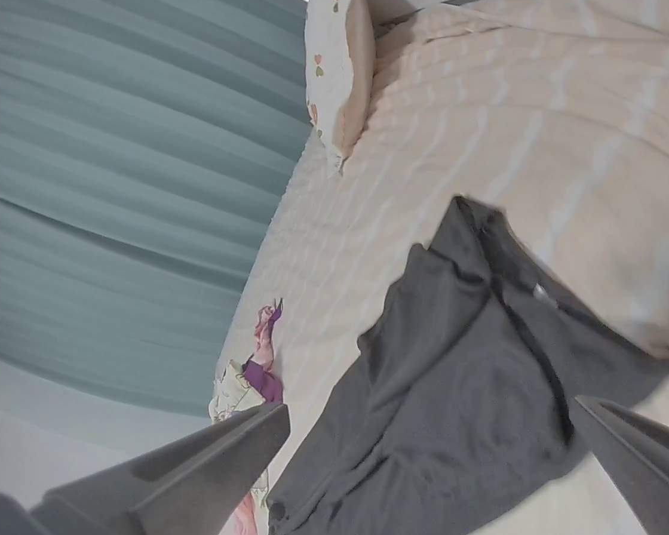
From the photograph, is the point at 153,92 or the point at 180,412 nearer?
the point at 153,92

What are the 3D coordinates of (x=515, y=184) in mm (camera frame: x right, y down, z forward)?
(141, -67, 210)

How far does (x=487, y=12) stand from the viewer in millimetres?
280

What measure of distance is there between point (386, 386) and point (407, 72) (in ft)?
1.681

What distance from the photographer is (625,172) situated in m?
0.123

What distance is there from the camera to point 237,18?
1.206 m

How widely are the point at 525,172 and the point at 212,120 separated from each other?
63.25 inches

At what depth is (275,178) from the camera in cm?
167.0

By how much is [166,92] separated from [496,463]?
1786mm

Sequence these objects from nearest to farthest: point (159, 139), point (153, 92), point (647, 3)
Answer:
point (647, 3), point (153, 92), point (159, 139)

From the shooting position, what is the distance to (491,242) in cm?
20.9

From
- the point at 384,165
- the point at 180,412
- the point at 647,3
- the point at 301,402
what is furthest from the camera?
the point at 180,412

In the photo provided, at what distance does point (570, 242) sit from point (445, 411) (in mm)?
146

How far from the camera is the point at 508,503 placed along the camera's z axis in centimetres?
14.0

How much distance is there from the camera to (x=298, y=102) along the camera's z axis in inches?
57.78

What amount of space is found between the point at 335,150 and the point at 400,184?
10.44 inches

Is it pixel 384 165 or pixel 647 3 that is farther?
pixel 384 165

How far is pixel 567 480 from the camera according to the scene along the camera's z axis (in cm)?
11.4

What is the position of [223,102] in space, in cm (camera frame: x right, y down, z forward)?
(-57.7, -78.2, 141.7)

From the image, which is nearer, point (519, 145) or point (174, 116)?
point (519, 145)

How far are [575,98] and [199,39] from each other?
5.381ft

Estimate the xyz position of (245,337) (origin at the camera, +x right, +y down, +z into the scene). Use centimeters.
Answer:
(-34.4, 26.1, 118.7)

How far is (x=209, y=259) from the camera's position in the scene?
1886 mm
